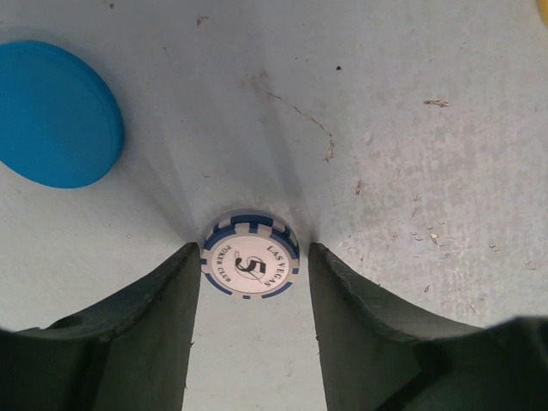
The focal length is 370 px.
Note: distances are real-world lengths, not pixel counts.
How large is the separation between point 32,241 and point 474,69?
17.8 cm

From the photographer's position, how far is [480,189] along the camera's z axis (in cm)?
13.4

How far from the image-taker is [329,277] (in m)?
0.105

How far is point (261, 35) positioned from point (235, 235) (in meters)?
0.071

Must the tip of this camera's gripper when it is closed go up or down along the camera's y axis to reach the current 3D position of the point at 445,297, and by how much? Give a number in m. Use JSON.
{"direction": "down", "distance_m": 0.022}

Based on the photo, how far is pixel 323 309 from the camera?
4.40 inches

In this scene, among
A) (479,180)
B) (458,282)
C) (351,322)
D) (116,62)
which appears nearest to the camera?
(351,322)

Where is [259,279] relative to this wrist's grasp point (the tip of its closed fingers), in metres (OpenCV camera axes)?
(0.003, 0.012, 0.002)

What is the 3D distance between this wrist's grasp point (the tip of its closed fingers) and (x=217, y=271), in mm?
17

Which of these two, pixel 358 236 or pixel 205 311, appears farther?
pixel 205 311

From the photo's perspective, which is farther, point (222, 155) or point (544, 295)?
point (544, 295)

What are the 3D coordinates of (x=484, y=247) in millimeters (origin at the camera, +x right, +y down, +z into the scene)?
(83, 16, 149)

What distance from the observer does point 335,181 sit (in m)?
0.133

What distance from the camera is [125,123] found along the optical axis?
0.122 meters

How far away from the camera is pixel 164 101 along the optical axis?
0.385ft

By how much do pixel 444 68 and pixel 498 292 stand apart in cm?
10.5

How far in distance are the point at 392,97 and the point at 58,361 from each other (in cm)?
10.9

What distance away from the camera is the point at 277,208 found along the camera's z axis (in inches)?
5.53

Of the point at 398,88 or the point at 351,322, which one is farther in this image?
the point at 398,88

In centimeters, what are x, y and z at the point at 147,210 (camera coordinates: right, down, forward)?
(-5.0, 0.2, 14.2)

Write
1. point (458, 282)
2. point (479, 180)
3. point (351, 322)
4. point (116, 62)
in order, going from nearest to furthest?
point (351, 322)
point (116, 62)
point (479, 180)
point (458, 282)

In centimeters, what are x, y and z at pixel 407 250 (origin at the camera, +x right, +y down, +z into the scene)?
(5.4, 1.8, 15.1)

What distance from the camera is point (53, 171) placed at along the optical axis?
12.8 centimetres

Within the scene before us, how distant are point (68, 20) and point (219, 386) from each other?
0.644 ft

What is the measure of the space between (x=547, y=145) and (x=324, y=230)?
79mm

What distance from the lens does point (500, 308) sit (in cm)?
16.9

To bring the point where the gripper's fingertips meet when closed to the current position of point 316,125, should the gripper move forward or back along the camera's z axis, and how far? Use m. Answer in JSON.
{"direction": "back", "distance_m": 0.028}
